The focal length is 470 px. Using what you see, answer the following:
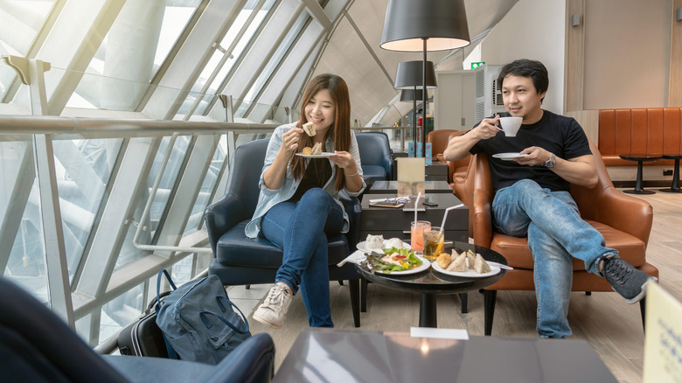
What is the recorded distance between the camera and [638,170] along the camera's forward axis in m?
6.25

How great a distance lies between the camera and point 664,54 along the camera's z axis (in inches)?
274

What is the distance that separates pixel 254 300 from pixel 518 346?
1.78 meters

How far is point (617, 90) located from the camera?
7090 mm

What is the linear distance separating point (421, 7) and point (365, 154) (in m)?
2.18

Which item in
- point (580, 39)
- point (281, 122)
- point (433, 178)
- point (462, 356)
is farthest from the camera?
point (580, 39)

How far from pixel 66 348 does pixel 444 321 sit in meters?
2.08

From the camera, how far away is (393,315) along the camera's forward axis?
2418mm

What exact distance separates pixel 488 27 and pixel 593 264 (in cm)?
1469

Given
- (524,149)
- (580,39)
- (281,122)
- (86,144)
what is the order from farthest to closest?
(580,39) → (281,122) → (524,149) → (86,144)

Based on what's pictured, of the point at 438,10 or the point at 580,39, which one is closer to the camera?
the point at 438,10

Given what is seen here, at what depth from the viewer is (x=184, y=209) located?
3088 millimetres

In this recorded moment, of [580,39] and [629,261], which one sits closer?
[629,261]

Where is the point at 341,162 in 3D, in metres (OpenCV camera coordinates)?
(0.00, -0.14, 2.22)

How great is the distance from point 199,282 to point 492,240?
1.34 m

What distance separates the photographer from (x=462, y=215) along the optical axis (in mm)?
2234

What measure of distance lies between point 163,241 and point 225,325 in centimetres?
130

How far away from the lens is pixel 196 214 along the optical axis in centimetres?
324

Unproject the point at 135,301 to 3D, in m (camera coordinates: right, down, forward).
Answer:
(-1.05, 0.56, 2.40)

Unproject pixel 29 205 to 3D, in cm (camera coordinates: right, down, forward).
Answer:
(-100, 4, 150)

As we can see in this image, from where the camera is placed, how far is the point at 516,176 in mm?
2398

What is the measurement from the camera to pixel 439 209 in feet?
7.29

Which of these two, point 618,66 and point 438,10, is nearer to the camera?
point 438,10
